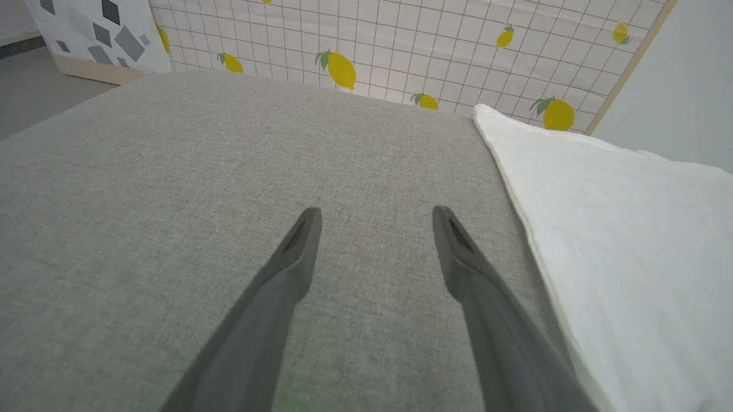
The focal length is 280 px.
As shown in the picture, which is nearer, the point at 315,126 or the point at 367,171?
the point at 367,171

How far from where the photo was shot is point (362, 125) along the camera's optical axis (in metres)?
0.239

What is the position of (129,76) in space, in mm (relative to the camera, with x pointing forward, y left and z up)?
(956, 832, 421)

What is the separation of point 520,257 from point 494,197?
0.155 feet

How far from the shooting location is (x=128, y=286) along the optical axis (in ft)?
0.378

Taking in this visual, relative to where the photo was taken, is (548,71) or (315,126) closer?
(315,126)

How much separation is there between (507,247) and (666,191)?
18.4 centimetres

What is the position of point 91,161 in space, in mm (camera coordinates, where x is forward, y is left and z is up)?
(176, 179, 22)

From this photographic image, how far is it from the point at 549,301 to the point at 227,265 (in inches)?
5.88

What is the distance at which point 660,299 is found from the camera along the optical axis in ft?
0.434

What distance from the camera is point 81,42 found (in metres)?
0.902

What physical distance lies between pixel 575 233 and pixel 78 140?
341mm

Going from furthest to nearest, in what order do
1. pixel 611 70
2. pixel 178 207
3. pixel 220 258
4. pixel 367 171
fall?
pixel 611 70, pixel 367 171, pixel 178 207, pixel 220 258

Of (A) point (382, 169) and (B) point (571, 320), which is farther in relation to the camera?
(A) point (382, 169)

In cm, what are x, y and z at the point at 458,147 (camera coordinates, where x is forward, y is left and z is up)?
(22.5, -7.5, 3.9)

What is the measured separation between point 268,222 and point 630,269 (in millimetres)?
196

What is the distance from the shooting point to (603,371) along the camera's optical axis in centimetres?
10.5

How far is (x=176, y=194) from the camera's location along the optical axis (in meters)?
0.157

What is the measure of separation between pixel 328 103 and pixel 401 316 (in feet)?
0.700

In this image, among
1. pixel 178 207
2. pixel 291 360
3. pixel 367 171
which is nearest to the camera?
pixel 291 360

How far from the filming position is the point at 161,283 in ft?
0.387

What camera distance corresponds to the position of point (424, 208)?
166mm

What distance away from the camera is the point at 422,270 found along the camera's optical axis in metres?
0.133
